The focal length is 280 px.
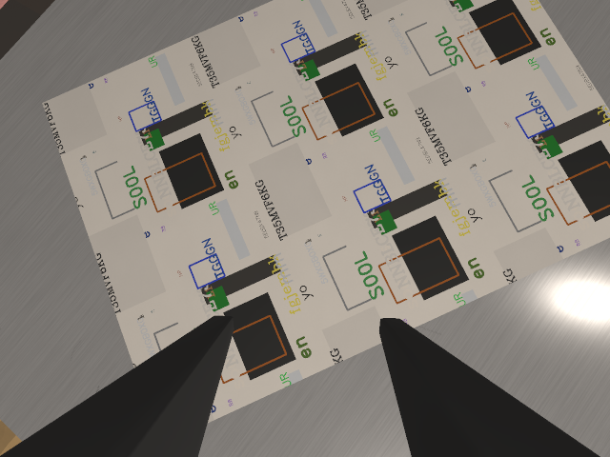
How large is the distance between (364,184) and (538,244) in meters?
0.098

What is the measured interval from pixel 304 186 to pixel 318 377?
103 mm

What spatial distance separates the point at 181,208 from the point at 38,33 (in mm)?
151

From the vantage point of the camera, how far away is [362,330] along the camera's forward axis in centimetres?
14.6

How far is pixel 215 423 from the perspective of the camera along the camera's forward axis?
0.471 ft

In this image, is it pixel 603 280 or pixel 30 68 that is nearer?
pixel 603 280

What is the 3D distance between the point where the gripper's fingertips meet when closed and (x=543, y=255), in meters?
0.140

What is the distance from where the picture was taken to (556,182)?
0.151 m

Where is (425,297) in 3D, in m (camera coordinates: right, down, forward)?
(0.064, 0.037, 0.146)

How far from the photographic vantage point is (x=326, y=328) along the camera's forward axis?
5.77 inches

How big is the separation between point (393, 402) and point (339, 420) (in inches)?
1.14

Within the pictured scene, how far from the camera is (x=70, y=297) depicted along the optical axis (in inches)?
6.09

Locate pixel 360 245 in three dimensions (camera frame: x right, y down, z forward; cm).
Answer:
(3.1, 0.9, 15.1)

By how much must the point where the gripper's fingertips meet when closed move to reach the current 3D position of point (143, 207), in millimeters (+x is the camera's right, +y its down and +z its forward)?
(-93, -43, 70)

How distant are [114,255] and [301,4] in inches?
7.36

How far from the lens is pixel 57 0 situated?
0.583ft

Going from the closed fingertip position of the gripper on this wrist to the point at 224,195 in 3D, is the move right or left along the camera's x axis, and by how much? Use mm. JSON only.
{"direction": "left", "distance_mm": 46}

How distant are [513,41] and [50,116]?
0.280 metres

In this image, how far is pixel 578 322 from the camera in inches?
5.59

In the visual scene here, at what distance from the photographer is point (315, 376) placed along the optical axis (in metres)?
0.144

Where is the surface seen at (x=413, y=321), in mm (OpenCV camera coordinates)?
(57, 49, 145)

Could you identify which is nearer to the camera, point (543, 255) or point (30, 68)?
point (543, 255)

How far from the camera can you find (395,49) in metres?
0.164
